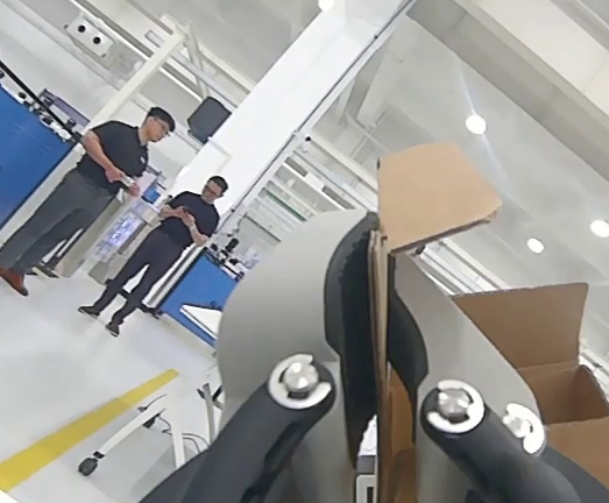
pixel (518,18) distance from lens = 331.6 cm.
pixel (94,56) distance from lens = 556.7 cm.
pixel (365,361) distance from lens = 11.4 cm.
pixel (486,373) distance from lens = 9.2 cm.
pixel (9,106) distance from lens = 333.5 cm.
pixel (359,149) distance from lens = 584.4 cm.
